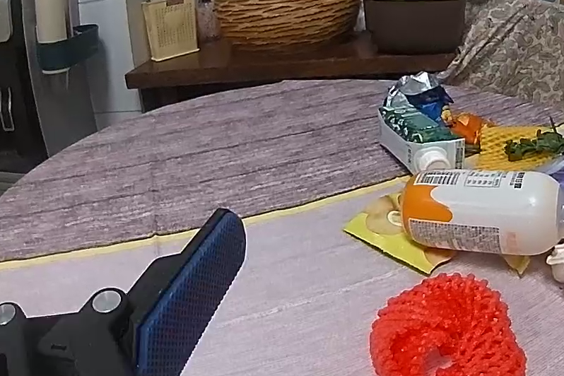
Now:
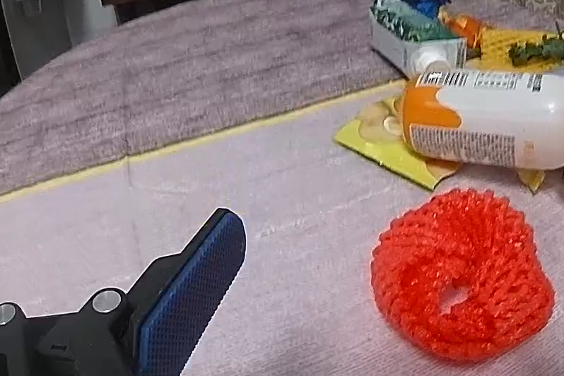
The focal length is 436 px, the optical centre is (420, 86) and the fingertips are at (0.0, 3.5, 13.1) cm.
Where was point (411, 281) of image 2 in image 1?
[401, 348]
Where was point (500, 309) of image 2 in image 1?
[473, 371]
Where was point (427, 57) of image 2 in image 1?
[429, 156]
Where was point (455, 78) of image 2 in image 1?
[448, 178]
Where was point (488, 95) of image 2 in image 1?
[476, 192]
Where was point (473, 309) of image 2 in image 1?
[454, 372]
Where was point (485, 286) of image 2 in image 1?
[464, 353]
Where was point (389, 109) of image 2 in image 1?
[393, 203]
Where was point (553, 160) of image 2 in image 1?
[535, 247]
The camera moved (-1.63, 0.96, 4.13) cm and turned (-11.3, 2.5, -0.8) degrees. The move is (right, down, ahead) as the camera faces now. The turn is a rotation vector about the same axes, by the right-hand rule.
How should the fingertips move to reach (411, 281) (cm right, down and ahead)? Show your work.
In image 1: (401, 348)
Lens distortion: too large to triangulate
Estimated depth ≈ 16.8 cm
Right of the camera ≈ -0.4 cm
Down from the camera ≈ 8.1 cm
From the fingertips = (right, down, depth) − fingertips = (-0.4, 8.1, 16.8) − (0.0, 3.5, 13.1) = (-0.4, 4.6, 3.7) cm
Would the fingertips close on that exact spot? no
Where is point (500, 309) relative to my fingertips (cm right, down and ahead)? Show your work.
In image 1: (473, 371)
Lens distortion: significant, but it mostly cancels in the depth
With the camera's turn undone = (473, 371) rotated by (11.3, -2.5, 0.8) degrees = (446, 261)
Parallax in x = 446 − 500 = -54 px
Pixels from centre = 446 − 420 = 26 px
Depth = (focal length × move right − pixels from centre × move ahead) / parallax = (436 × (-1.63) − 26 × 4.13) / (-54) = (-710.68 − 107.38) / (-54) = -818.06 / (-54) = 15.1 cm
Right of the camera ≈ 3.1 cm
Down from the camera ≈ 8.7 cm
From the fingertips = (right, down, depth) − fingertips = (3.1, 8.7, 15.1) − (0.0, 3.5, 13.1) = (3.1, 5.2, 2.0) cm
Would the fingertips close on that exact spot? no
